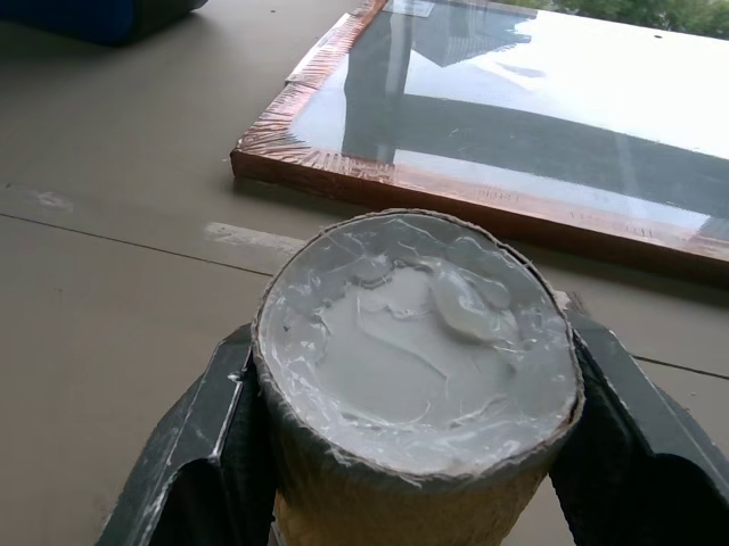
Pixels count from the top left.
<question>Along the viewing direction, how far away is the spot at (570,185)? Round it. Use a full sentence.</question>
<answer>Looking through the camera, the spot at (570,185) is about 22 cm away.</answer>
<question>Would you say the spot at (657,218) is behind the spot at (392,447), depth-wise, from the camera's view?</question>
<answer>Yep.</answer>
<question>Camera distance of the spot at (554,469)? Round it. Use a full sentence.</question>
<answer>The distance between the lens and the spot at (554,469) is 8 cm.</answer>
